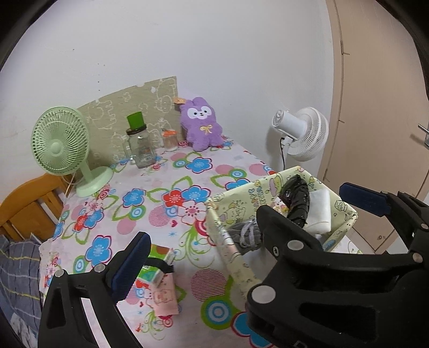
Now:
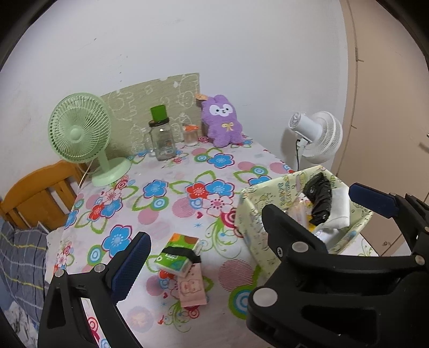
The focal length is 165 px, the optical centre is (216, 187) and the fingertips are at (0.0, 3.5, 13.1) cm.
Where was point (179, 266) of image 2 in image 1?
[150, 276]
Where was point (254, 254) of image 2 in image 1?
[226, 263]
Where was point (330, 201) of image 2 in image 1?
[307, 207]
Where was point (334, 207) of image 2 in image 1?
[313, 212]
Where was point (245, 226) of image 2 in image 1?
[214, 236]
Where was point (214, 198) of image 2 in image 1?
[189, 205]
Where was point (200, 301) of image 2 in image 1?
[172, 311]
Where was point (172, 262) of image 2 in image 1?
[144, 273]
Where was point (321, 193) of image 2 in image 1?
[297, 197]
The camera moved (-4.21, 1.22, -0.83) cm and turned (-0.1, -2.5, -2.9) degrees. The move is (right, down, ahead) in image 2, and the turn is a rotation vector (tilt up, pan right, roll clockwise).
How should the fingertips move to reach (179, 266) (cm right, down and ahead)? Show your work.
Same point in image 1: (150, 276)
Lens distortion: too large to triangulate
Depth by eye ≈ 22.4 cm
Right of the camera ≈ -5.6 cm
Down from the camera ≈ 11.9 cm
From the fingertips = (right, down, depth) − fingertips = (-5.6, 11.9, 22.4) − (0.0, 3.5, 13.1) = (-5.6, 8.4, 9.3) cm
Would closing now pinch that exact spot? no
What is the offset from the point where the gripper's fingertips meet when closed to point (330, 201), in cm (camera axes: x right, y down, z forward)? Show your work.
Same point in image 1: (307, 207)
Lens distortion: too large to triangulate
Depth by eye ≈ 21.3 cm
Right of the camera ≈ 17.9 cm
Down from the camera ≈ 2.3 cm
From the fingertips = (right, down, depth) − fingertips = (17.9, 2.3, 21.3) − (0.0, 3.5, 13.1) = (17.9, -1.2, 8.2) cm
Would closing now pinch that exact spot? no
